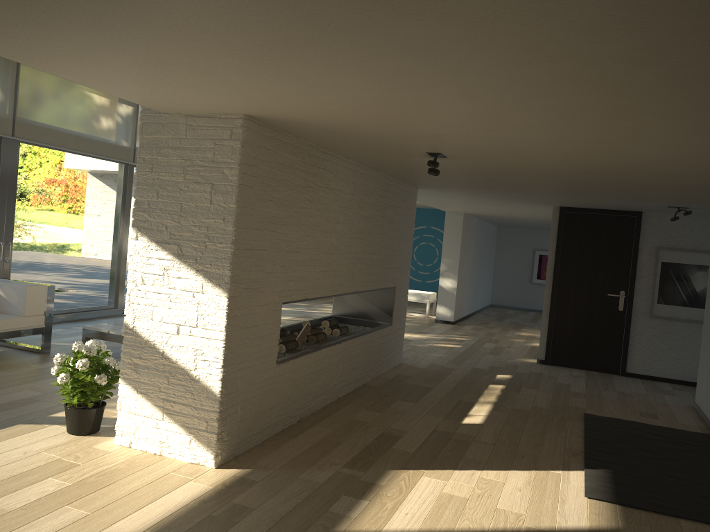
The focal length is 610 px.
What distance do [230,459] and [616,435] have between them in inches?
117

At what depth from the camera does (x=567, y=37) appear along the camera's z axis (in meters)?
1.74

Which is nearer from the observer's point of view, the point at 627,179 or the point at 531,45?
the point at 531,45

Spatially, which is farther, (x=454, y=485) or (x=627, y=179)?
(x=627, y=179)

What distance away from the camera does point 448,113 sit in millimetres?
2855

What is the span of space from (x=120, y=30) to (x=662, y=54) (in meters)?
1.71

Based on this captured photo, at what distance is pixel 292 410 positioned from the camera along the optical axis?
4.26 metres

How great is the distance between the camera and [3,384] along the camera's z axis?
183 inches

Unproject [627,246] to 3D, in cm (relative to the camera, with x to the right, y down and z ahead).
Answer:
(323, -13, 727)

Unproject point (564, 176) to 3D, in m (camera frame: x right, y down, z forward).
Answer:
(1.61, -0.63, 4.73)

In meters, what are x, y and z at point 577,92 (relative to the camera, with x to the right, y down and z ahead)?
(0.83, -0.62, 2.30)

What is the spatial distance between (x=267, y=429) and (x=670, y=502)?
7.88 feet

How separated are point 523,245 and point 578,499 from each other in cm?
1170

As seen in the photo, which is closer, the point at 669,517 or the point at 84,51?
the point at 84,51

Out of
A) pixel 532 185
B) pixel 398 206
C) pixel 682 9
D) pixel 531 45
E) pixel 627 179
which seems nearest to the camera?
pixel 682 9

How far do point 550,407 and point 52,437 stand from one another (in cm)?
397

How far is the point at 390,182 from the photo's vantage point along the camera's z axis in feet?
19.2

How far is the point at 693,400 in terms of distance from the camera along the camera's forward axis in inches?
246

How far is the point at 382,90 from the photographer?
253 cm

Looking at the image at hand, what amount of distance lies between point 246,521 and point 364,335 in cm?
288

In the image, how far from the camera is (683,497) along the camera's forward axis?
3.56 m

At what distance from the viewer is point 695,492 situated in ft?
12.0

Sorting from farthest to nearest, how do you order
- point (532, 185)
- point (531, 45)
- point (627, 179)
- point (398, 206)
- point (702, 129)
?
point (398, 206), point (532, 185), point (627, 179), point (702, 129), point (531, 45)
